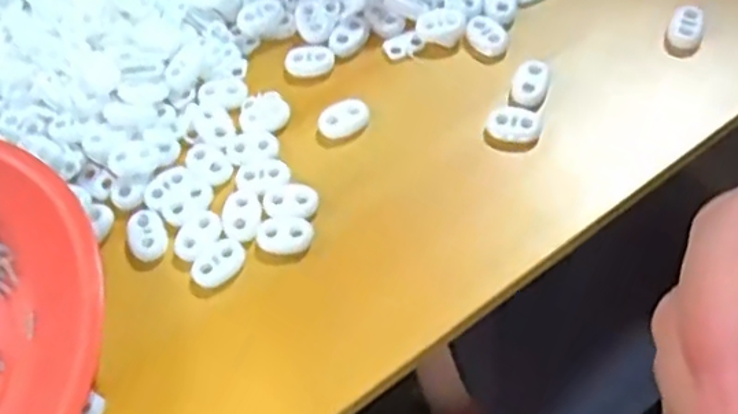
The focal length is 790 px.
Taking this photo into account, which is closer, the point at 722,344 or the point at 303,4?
the point at 722,344

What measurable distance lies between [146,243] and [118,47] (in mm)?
100

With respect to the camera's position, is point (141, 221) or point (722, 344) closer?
point (722, 344)

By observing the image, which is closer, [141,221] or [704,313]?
[704,313]

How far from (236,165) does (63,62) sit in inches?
3.72

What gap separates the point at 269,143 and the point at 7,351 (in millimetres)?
132

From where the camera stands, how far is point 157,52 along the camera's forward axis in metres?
0.36

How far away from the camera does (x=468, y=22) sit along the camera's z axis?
1.176 ft

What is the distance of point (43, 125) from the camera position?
0.35 metres

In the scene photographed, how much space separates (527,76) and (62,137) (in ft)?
0.67

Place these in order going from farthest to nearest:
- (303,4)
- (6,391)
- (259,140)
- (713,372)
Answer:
(303,4)
(259,140)
(6,391)
(713,372)

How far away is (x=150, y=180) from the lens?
33.5cm

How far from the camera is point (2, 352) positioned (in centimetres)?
30.3

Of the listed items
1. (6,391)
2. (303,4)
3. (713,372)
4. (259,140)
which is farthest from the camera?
(303,4)

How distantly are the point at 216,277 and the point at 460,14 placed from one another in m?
0.16

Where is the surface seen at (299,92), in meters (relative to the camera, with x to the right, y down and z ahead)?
(-0.031, -0.052, 0.357)

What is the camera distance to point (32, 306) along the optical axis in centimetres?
31.1

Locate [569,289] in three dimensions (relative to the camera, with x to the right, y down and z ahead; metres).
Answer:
(0.116, 0.048, 0.454)

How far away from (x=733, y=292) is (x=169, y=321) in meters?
0.22

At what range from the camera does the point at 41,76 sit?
1.163 feet

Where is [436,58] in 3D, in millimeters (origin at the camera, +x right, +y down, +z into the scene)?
(31, -68, 358)

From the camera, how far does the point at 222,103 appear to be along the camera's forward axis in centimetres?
35.0

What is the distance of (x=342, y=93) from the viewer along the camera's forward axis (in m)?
0.36
